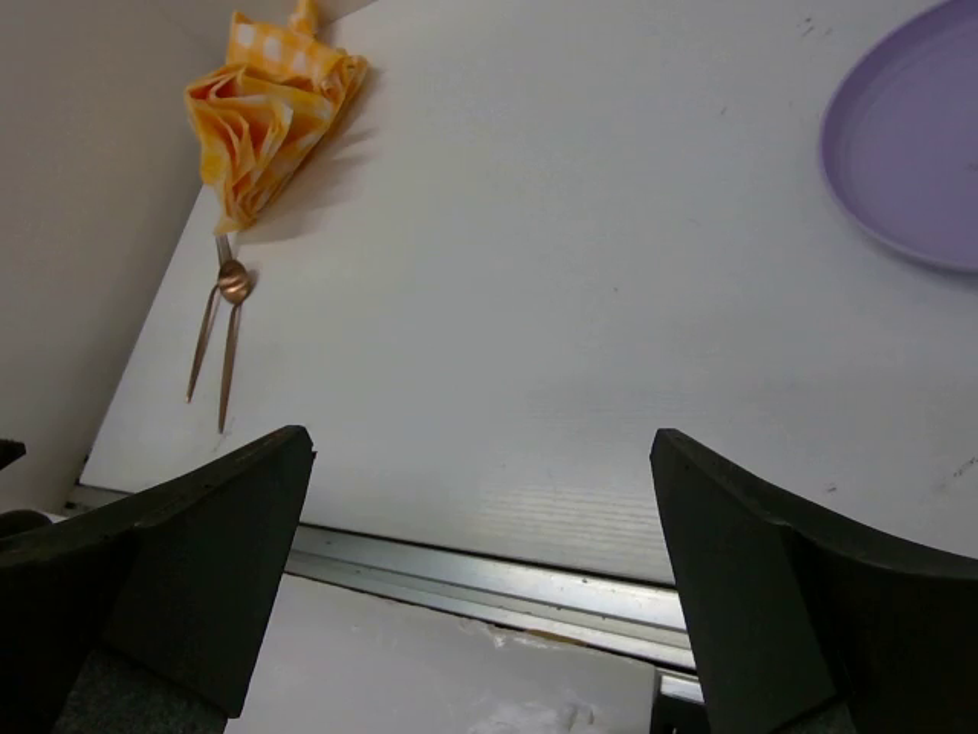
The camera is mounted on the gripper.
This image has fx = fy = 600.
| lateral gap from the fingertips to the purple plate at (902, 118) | 9.9 inches right |
